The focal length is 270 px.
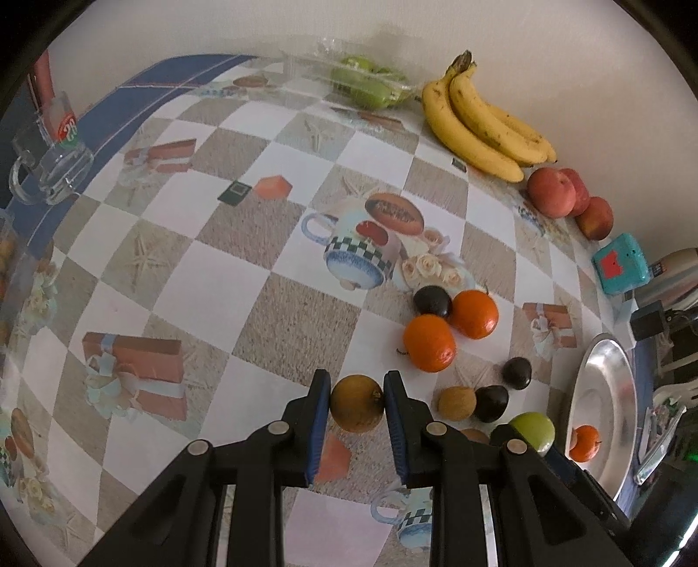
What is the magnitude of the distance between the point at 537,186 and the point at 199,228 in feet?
1.25

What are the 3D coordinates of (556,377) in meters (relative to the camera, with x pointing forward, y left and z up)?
(0.204, -0.201, -0.069)

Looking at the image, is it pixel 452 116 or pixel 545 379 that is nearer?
pixel 545 379

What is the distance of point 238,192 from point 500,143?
0.29 meters

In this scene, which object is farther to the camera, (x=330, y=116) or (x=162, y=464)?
(x=330, y=116)

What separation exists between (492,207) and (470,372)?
182mm

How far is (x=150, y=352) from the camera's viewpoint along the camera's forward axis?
0.13 metres

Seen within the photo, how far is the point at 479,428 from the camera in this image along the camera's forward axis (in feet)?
0.56

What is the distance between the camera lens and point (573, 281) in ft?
0.85

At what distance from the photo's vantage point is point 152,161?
6.96 inches

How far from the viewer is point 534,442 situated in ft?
0.40

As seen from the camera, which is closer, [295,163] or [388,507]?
[388,507]

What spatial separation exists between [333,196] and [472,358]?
0.554 feet

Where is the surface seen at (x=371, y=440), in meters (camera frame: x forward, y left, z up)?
(0.151, -0.011, -0.082)

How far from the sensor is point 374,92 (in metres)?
0.24

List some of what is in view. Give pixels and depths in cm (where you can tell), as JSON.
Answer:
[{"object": "green fruit", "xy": [533, 431], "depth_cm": 12.6}, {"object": "glass mug", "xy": [50, 168]}, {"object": "small round brown fruit", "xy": [357, 409], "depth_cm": 10.7}]

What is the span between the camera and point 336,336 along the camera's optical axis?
6.65 inches

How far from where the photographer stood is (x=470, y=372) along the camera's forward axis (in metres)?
0.18
